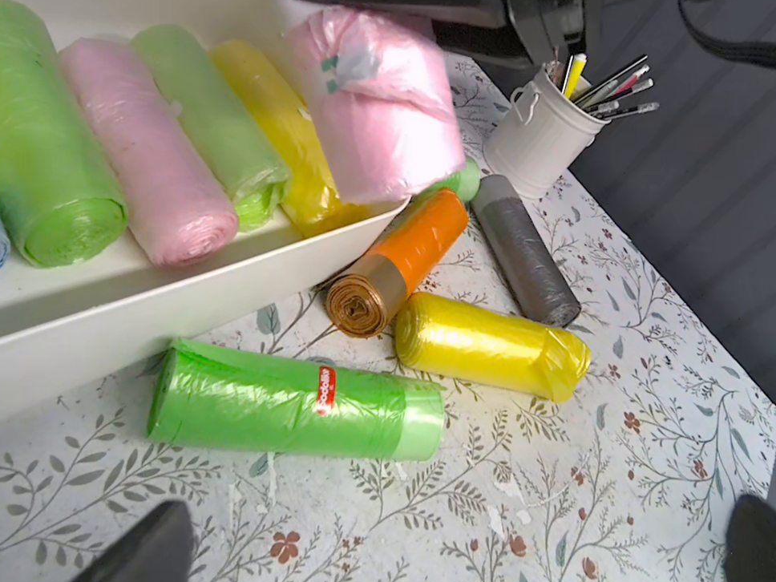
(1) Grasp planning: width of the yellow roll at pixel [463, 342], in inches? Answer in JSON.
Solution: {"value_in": 1.8}
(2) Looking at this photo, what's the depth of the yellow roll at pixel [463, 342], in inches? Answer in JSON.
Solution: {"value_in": 14.0}
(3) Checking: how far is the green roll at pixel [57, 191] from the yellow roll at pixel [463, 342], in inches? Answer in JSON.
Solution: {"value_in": 9.3}
